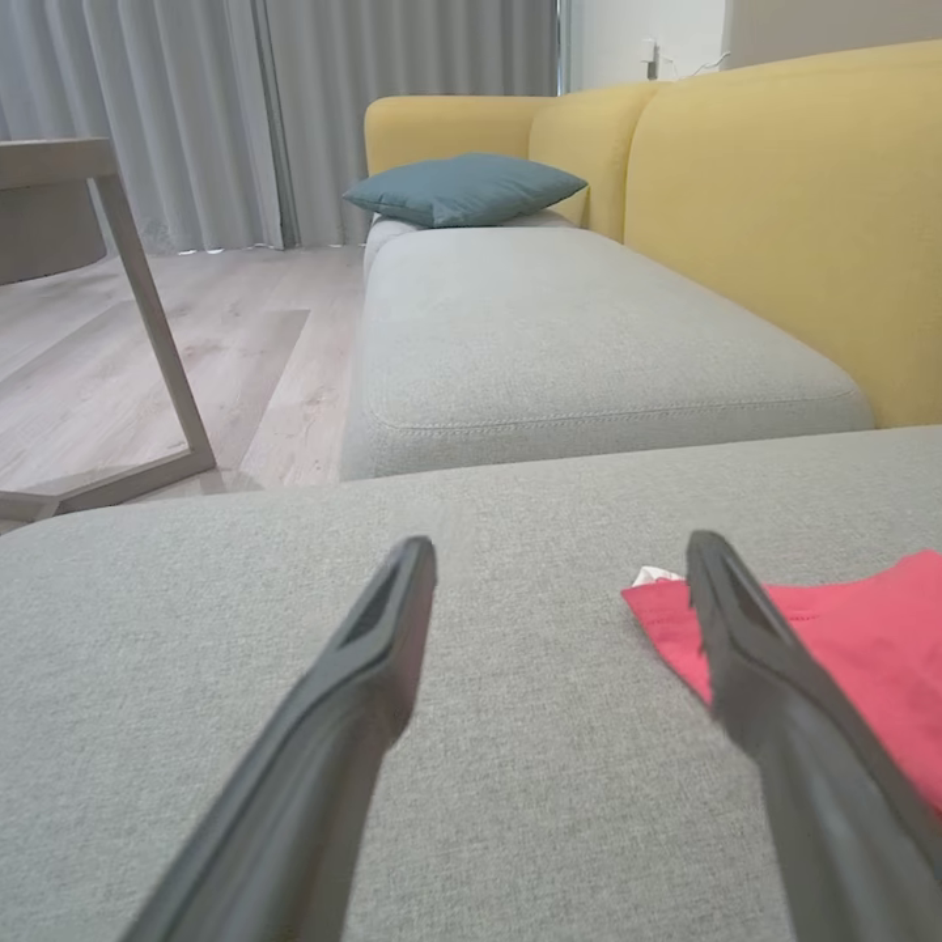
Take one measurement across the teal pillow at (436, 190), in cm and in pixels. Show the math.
Real size ~ 65.7 cm
Edges: (344, 194), (585, 185)
Size in the image = sqrt((585 - 344)**2 + (194 - 185)**2) = 241 px
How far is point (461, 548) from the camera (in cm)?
34.0
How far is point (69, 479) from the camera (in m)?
1.182
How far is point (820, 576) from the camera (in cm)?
31.0
